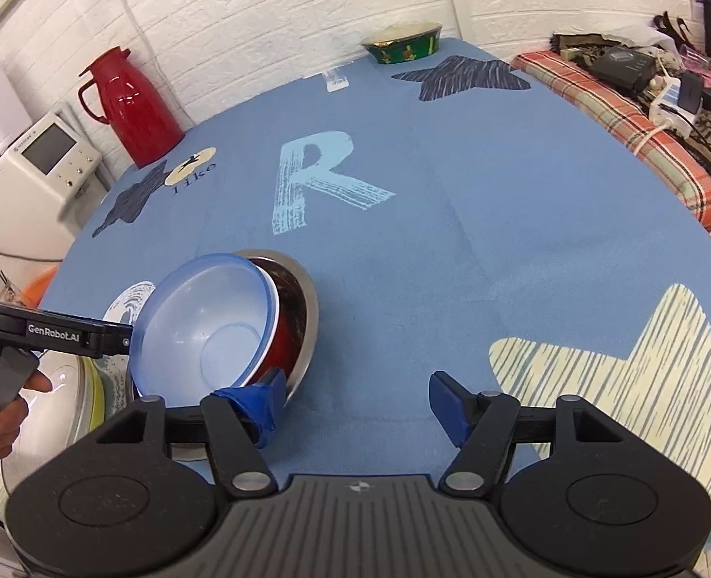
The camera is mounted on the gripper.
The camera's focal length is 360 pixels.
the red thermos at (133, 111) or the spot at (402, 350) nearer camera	the spot at (402, 350)
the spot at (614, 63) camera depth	17.8 inches
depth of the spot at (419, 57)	22.3 inches
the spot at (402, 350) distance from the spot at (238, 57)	30.1 inches
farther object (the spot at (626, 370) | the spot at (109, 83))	the spot at (109, 83)
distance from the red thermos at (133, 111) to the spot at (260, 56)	12.1 inches
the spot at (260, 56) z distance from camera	26.1 inches
